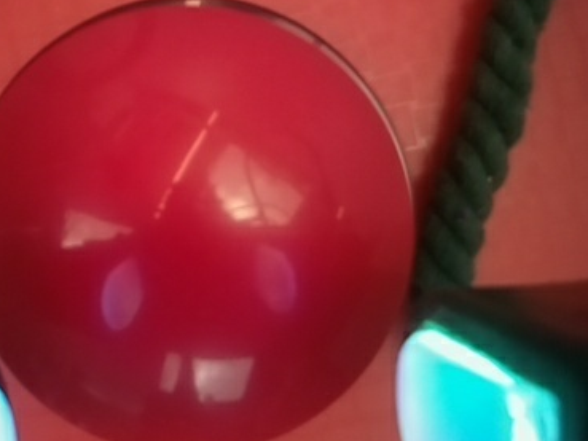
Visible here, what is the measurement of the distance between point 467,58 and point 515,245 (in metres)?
0.043

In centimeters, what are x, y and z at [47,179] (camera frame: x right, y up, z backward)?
(-4.0, 0.7, -8.1)

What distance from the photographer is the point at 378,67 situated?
0.379 ft

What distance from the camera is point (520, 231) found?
0.409 ft

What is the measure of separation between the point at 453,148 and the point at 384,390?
2.17 inches

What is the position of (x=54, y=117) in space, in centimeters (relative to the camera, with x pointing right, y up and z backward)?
(-3.8, 1.7, -8.0)

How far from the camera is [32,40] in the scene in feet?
0.337

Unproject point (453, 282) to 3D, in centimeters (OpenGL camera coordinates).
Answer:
(3.2, -1.2, -11.1)

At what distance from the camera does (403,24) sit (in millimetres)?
116

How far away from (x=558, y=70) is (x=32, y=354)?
0.407ft

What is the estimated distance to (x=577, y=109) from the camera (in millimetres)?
124

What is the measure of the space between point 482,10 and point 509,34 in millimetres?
12

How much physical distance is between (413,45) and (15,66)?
0.283 ft

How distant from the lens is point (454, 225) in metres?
0.110

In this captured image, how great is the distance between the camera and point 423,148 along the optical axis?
11.8cm

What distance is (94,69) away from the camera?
0.263ft

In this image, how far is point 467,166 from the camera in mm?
110
